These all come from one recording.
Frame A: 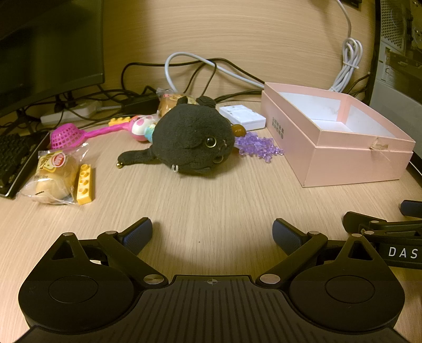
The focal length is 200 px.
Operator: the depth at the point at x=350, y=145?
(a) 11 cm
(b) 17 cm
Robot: b
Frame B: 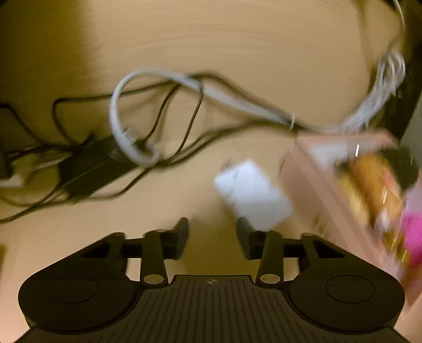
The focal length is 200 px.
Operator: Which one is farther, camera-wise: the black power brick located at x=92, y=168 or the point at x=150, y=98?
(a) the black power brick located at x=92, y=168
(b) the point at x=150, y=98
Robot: b
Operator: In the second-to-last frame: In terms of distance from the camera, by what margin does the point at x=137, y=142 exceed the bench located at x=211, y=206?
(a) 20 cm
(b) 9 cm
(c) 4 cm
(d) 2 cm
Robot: b
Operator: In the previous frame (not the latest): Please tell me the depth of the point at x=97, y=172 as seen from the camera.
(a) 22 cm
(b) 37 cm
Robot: a
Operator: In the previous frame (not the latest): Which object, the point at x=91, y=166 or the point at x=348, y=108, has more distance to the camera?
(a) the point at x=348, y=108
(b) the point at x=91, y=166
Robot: a
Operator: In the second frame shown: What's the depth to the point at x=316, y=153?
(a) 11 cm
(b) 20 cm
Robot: b
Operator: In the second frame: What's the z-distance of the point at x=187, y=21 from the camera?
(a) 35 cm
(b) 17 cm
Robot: b
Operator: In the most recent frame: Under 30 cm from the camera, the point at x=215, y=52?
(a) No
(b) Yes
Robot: b
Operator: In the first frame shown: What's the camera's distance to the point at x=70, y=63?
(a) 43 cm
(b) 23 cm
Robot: b
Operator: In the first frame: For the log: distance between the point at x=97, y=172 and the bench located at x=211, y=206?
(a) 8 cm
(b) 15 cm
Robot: b
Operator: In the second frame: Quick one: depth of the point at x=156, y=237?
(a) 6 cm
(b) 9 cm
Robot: b
